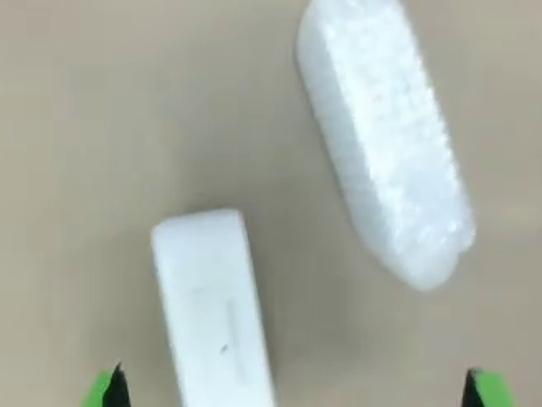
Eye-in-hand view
The distance from the camera to the spot at pixel (38, 156) is 0.36 meters.
From the viewpoint of this photo, the spot at pixel (418, 366) is 0.39 meters away.
Comparing the spot at pixel (347, 234) with the spot at pixel (437, 275), the nearer to the camera is the spot at pixel (437, 275).
The Euclidean distance from the spot at pixel (418, 366) to the spot at pixel (347, 234) measures 0.11 meters.
From the lens, the spot at pixel (499, 146) is about 0.39 meters away.
By my estimate, the spot at pixel (43, 262) is 0.36 meters from the camera.
The spot at pixel (37, 323) appears at a camera distance of 0.36 meters.
